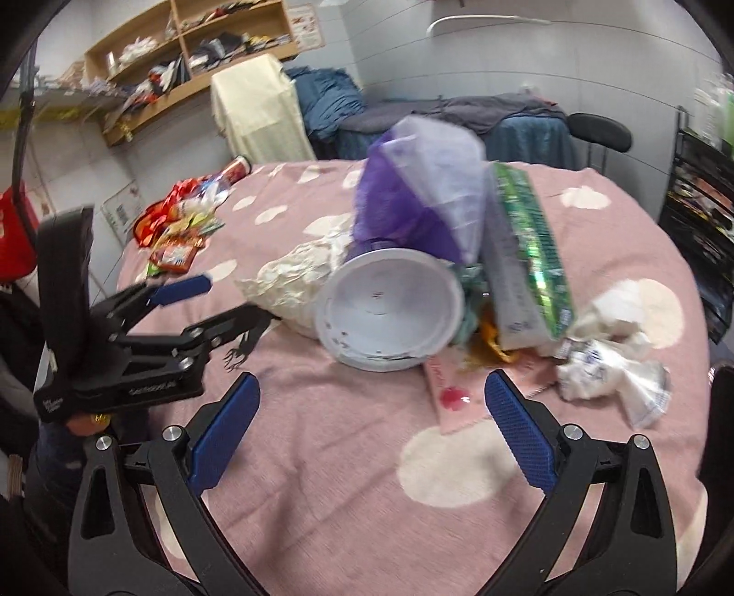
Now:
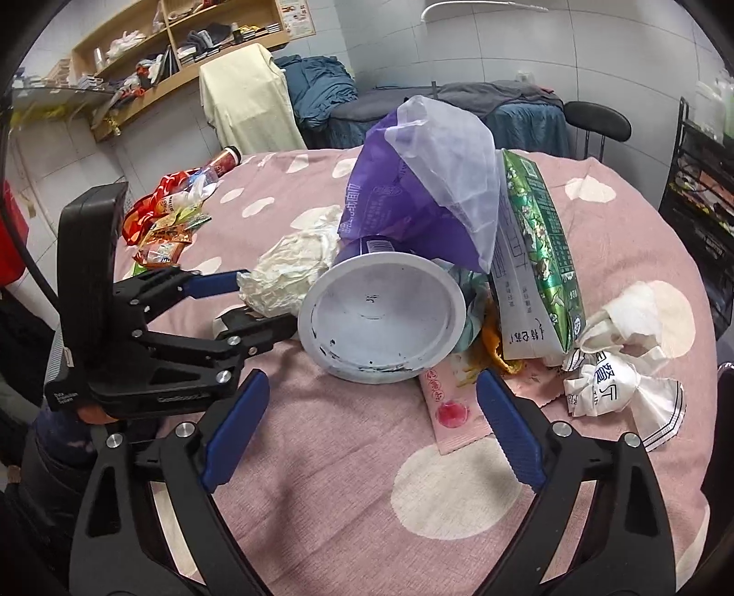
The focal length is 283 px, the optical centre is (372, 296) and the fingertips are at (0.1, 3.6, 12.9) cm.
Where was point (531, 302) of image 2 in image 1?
[522, 296]
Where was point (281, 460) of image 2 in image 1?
[295, 437]
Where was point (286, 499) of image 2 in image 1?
[299, 471]
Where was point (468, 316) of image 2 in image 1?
[467, 311]
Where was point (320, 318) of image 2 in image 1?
[333, 311]
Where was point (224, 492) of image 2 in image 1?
[237, 470]
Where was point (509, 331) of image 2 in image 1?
[503, 322]
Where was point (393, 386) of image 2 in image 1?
[399, 373]
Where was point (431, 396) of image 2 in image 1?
[434, 382]
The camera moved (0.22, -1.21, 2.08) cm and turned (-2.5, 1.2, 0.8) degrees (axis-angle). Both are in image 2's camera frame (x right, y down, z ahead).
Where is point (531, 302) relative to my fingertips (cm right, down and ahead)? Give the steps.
In image 1: (522, 296)
Lens distortion: too large to triangulate
Depth by eye ~ 13.5 cm
Right of the camera ~ 8.5 cm
Down from the camera ~ 0.3 cm
Offset = (right, down, depth) - fingertips = (8.5, 0.3, 13.5) - (0.1, 3.6, 12.9) = (8.4, -3.3, 0.6) cm
Is that point where the fingertips would close? no
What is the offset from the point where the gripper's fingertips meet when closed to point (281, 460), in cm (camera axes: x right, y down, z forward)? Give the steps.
In image 1: (295, 437)
Lens distortion: too large to triangulate
Depth by eye ~ 12.8 cm
Right of the camera ~ -4.9 cm
Down from the camera ~ 8.9 cm
Offset = (right, down, depth) - fingertips = (-4.9, 8.9, 12.8) - (0.1, 3.6, 12.9) = (-5.0, 5.3, -0.1) cm
Is that point where the fingertips would close? no
